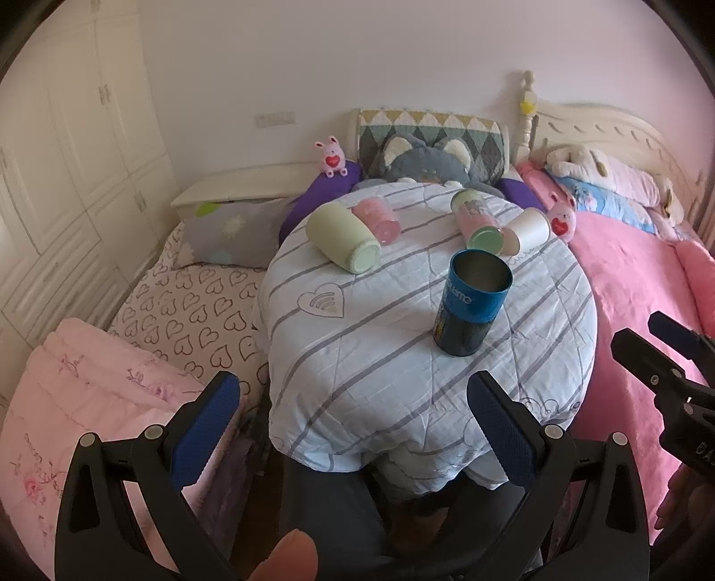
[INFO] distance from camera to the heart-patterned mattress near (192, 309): 98.3cm
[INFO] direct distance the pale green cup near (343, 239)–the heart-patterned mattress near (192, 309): 88.2cm
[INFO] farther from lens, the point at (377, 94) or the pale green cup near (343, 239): The point at (377, 94)
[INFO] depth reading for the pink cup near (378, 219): 42.4cm
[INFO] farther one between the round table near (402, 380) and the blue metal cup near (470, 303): The round table
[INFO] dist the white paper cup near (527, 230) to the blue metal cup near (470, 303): 26.4cm
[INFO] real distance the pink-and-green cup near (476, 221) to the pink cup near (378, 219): 15.8cm
